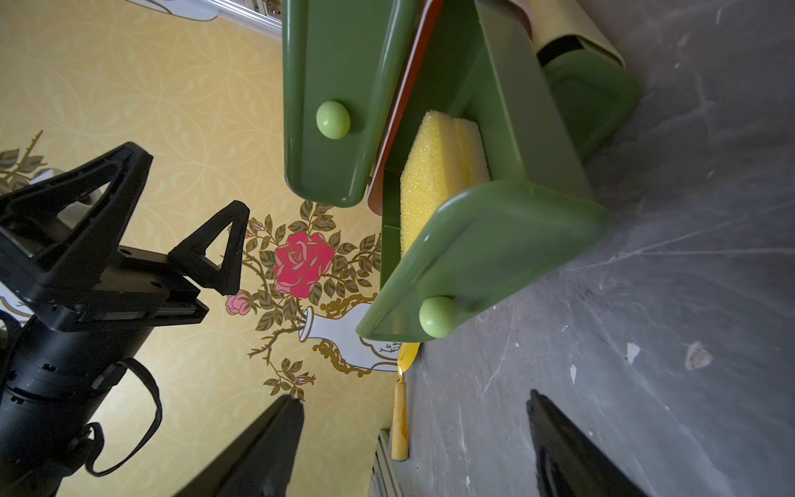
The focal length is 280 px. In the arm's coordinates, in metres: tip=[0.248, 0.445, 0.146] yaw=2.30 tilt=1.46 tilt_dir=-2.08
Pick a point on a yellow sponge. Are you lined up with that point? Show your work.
Yellow sponge: pixel (445, 164)
Going straight down, the gripper lands at: (693, 444)
Gap right in the image ~ 0.013 m (measured parallel to the ground, though from here the point appears left of the landing spot)
Gap up in the image ~ 0.138 m
Image right, in the arm's axes = (cos(yaw), sin(yaw)) = (cos(2.30), sin(2.30)) = (-0.666, 0.746)
Image up, in the arm's axes = (-sin(yaw), cos(yaw)) = (-0.746, -0.666)
Move = gap right * image right + gap up * image up = 0.013 * (-0.666, 0.746) + 0.138 * (-0.746, -0.666) = (-0.112, -0.082) m
New position = tip + move = (0.248, 0.445) + (-0.112, -0.082) = (0.136, 0.363) m
Length of the move = sqrt((-0.112)**2 + (-0.082)**2) = 0.139 m
Lined up (within 0.02 m)? 0.139 >= 0.02, so no
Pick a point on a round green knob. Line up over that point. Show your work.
Round green knob: pixel (332, 116)
Going straight down, the gripper lands at: (693, 444)
Gap right in the image ~ 0.003 m
Gap up in the image ~ 0.169 m
Image right, in the arm's axes = (cos(yaw), sin(yaw)) = (cos(2.30), sin(2.30)) = (-0.666, 0.746)
Image up, in the arm's axes = (-sin(yaw), cos(yaw)) = (-0.746, -0.666)
Move = gap right * image right + gap up * image up = 0.003 * (-0.666, 0.746) + 0.169 * (-0.746, -0.666) = (-0.128, -0.110) m
New position = tip + move = (0.248, 0.445) + (-0.128, -0.110) = (0.120, 0.335) m
Length of the move = sqrt((-0.128)**2 + (-0.110)**2) = 0.169 m
Lined up to begin with (within 0.02 m)? 0.169 >= 0.02, so no
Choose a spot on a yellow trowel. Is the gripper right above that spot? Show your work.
Yellow trowel: pixel (407, 354)
Going straight down, the gripper lands at: (693, 444)
Gap right in the image ~ -0.312 m
Gap up in the image ~ 0.169 m
Image right, in the arm's axes = (cos(yaw), sin(yaw)) = (cos(2.30), sin(2.30)) = (-0.666, 0.746)
Image up, in the arm's axes = (-sin(yaw), cos(yaw)) = (-0.746, -0.666)
Move = gap right * image right + gap up * image up = -0.312 * (-0.666, 0.746) + 0.169 * (-0.746, -0.666) = (0.082, -0.345) m
New position = tip + move = (0.248, 0.445) + (0.082, -0.345) = (0.330, 0.100) m
Length of the move = sqrt(0.082**2 + (-0.345)**2) = 0.355 m
Lined up (within 0.02 m)? 0.355 >= 0.02, so no
